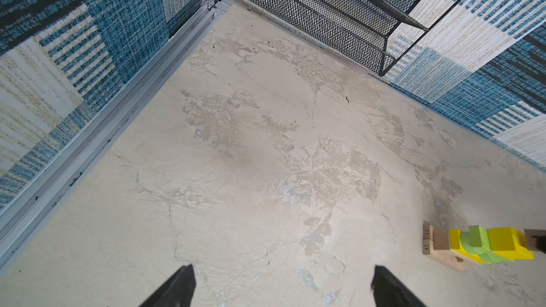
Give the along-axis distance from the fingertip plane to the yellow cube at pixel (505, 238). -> 13.4 centimeters.
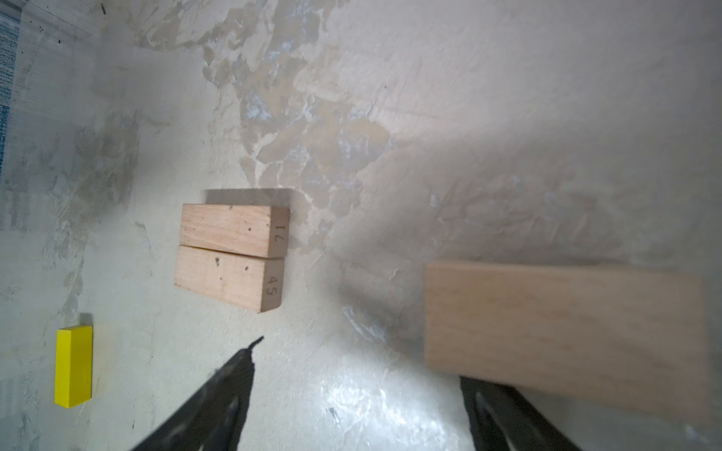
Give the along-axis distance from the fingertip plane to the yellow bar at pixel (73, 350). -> 9.3 centimeters.
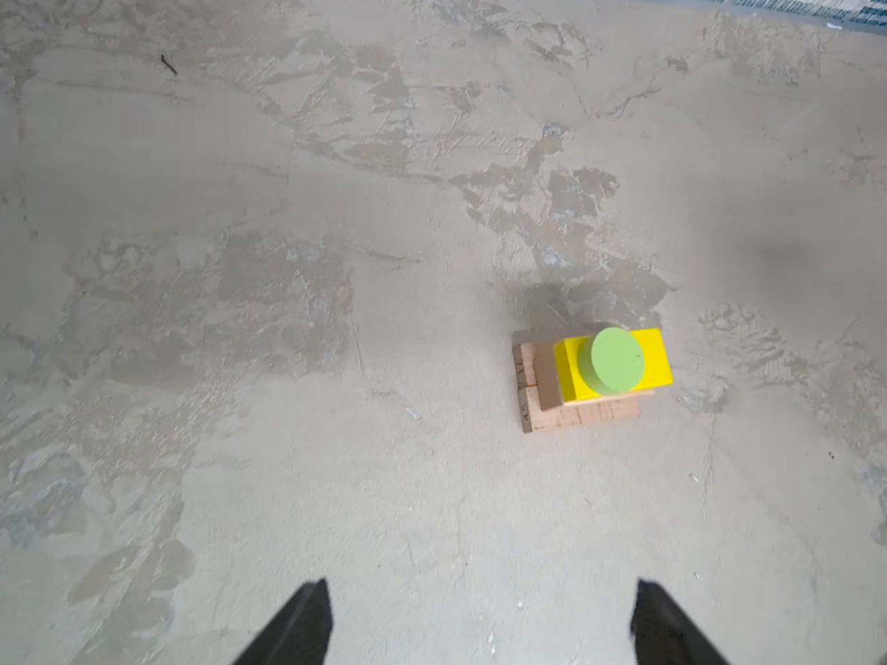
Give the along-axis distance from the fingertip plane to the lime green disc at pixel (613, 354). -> 13.4 centimeters.
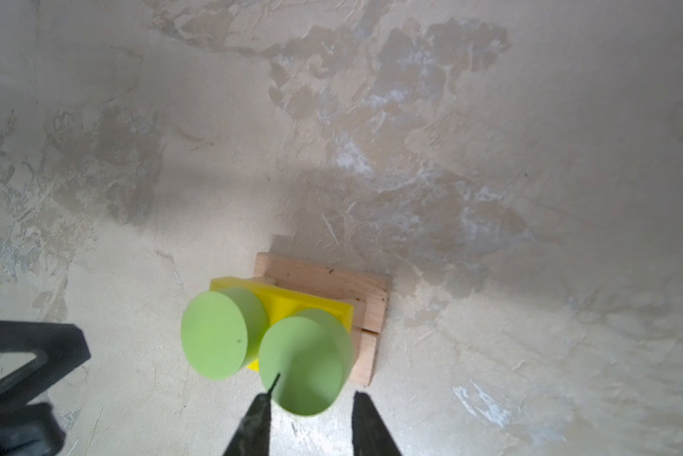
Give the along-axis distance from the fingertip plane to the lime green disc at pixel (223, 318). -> 2.6 centimeters.
